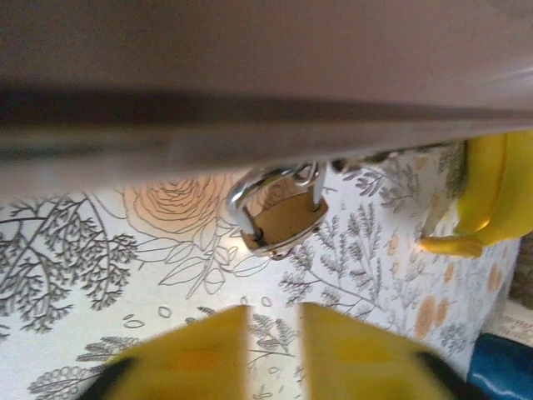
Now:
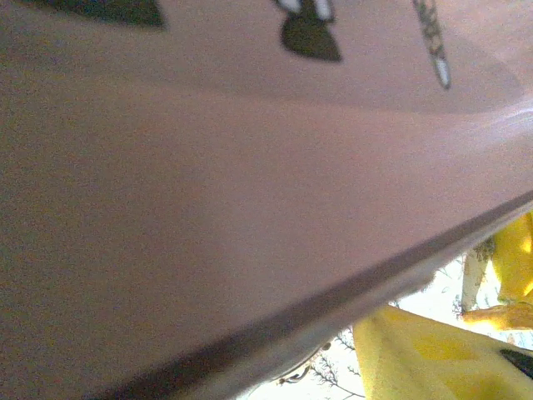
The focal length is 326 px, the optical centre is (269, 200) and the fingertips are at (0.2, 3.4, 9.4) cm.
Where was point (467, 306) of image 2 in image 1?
[426, 232]
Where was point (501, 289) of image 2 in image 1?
[458, 224]
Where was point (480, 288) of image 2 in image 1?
[440, 220]
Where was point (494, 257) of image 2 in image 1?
[460, 198]
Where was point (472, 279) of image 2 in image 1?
[437, 211]
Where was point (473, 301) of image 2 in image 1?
[432, 229]
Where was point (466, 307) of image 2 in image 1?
[425, 233]
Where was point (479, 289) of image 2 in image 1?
[440, 221]
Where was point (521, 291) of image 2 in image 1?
[475, 227]
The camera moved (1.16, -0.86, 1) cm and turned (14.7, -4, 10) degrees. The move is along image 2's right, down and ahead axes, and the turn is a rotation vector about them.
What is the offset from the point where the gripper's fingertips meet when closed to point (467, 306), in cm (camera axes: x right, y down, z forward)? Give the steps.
Same point in image 1: (426, 232)
Lens distortion: small
Without the rotation = (426, 232) rotated by (-14.7, 4, -10) degrees = (475, 290)
Parallax in y = 290 − 306 = -16 px
Pixels from centre = 290 − 200 = 90 px
Depth = (focal length × move down − pixels from centre × move ahead) ÷ parallax = (326 × (-0.86) − 90 × 1) ÷ (-16) = (-280.36 − 90) ÷ (-16) = -370.36 ÷ (-16) = 23.1 cm
Right of the camera ≈ 14.3 cm
Down from the camera ≈ 7.6 cm
Offset = (right, down, depth) − fingertips = (14.3, 7.6, 23.1) − (0.2, 3.4, 9.4) = (14.1, 4.2, 13.7) cm
Is that point where the fingertips would close? no
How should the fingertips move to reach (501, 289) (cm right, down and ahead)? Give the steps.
Same point in image 1: (458, 224)
Lens distortion: small, but the point shifts too little to triangulate reliably
Depth by eye ≈ 23.3 cm
Right of the camera ≈ 16.9 cm
Down from the camera ≈ 6.5 cm
Offset = (right, down, depth) − fingertips = (16.9, 6.5, 23.3) − (0.2, 3.4, 9.4) = (16.7, 3.1, 13.9) cm
Is that point where the fingertips would close? no
